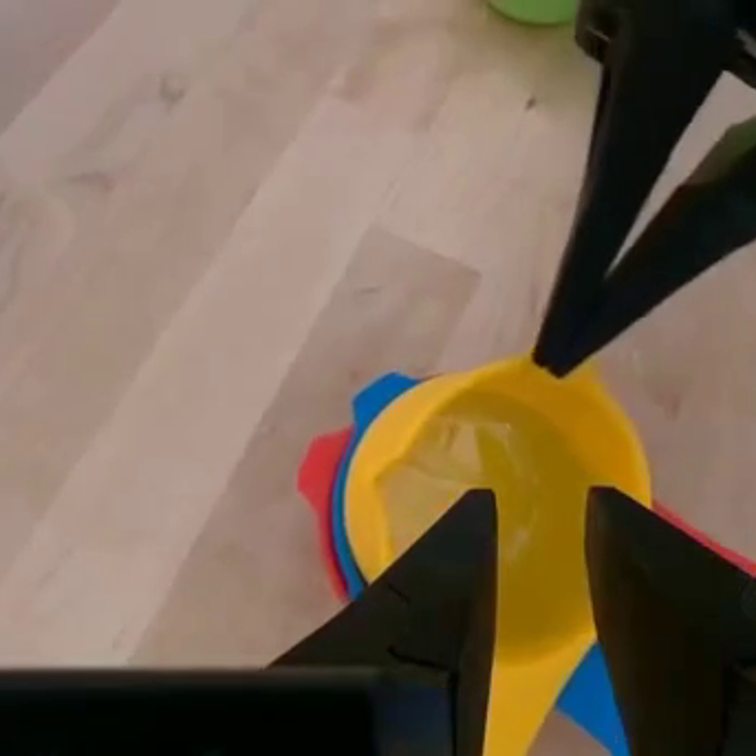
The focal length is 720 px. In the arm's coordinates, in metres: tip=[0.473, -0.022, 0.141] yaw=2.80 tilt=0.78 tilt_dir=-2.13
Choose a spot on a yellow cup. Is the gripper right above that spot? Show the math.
Yellow cup: pixel (525, 433)
Spot straight below the gripper: (424, 626)
Offset right in the image ≈ 0.018 m
Offset up in the image ≈ 0.045 m
Image right, in the arm's axes = (cos(yaw), sin(yaw)) = (cos(2.80), sin(2.80)) = (-0.942, 0.335)
Image up, in the arm's axes = (-sin(yaw), cos(yaw)) = (-0.335, -0.942)
Move = offset right · image right + offset up · image up = 0.018 · (-0.942, 0.335) + 0.045 · (-0.335, -0.942) = (-0.032, -0.036) m
Goal = tip + move = (0.473, -0.022) + (-0.032, -0.036) = (0.441, -0.058) m
Distance to move = √((-0.032)² + (-0.036)²) = 0.048 m
Lined up (within 0.02 m)? 0.048 ≥ 0.02, so no
